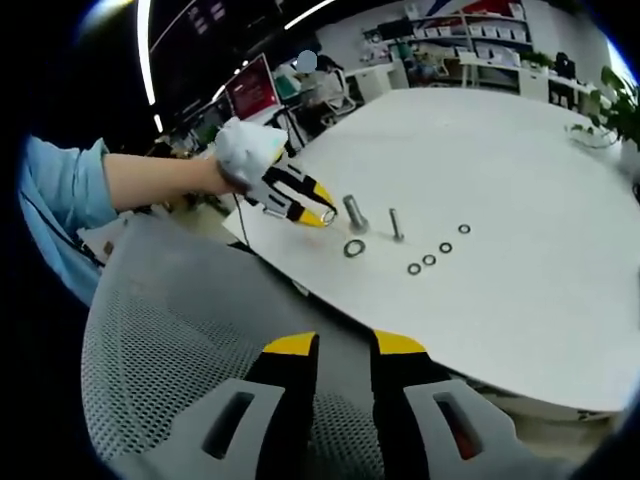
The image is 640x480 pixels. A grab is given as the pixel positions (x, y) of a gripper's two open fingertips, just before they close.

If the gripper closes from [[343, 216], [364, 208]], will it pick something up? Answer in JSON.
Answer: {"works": true}

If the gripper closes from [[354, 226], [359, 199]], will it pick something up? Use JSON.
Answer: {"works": true}

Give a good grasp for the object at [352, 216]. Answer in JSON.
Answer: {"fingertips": [[343, 218], [365, 208]]}

